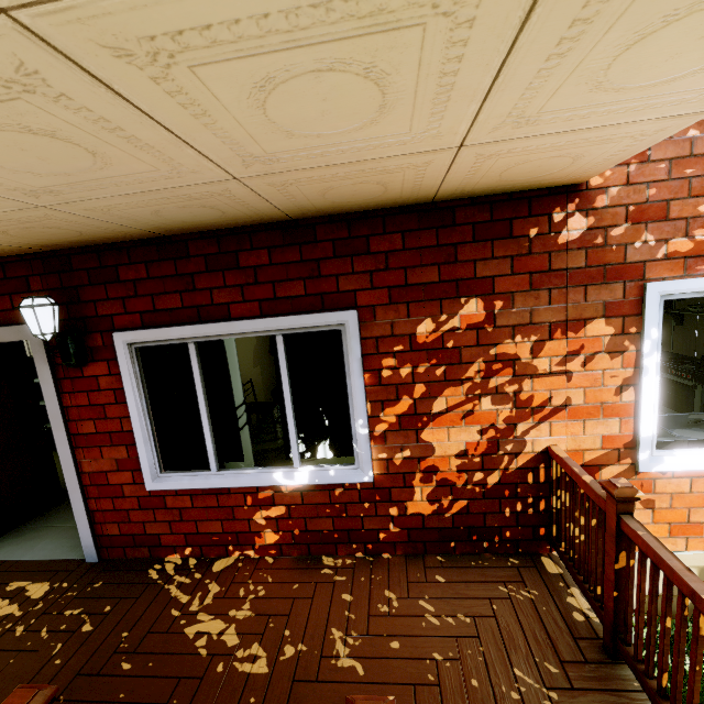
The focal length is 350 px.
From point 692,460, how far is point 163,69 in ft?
12.3

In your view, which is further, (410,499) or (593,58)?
(410,499)

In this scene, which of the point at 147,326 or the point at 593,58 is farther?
the point at 147,326

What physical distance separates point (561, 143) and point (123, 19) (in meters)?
1.68

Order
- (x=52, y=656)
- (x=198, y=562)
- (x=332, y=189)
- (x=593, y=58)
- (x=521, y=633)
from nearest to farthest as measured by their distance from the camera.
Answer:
(x=593, y=58) < (x=332, y=189) < (x=521, y=633) < (x=52, y=656) < (x=198, y=562)

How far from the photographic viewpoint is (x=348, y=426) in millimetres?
3006

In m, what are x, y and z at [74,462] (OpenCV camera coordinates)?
(-2.47, 0.98, 3.13)

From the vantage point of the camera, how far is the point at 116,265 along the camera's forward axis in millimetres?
2791

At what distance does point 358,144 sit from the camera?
1.37 m

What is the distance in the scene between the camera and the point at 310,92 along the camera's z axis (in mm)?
989

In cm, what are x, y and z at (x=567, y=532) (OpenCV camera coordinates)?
(157, 132, 256)

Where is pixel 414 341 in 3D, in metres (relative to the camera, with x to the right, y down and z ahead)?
(0.47, -0.08, 2.66)

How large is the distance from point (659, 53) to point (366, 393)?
226cm

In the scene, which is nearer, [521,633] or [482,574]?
[521,633]

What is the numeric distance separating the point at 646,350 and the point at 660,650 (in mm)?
1754

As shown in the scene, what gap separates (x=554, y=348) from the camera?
2.57 meters

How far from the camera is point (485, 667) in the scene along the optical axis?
81.5 inches

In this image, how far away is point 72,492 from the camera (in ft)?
10.4

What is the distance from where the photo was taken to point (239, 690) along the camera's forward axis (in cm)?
208

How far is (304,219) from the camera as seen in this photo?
258 cm

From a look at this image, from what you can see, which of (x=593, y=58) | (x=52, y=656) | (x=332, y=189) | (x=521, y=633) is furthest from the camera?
(x=52, y=656)

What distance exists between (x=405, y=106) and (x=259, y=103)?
0.45 metres

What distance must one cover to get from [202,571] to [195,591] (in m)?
0.21
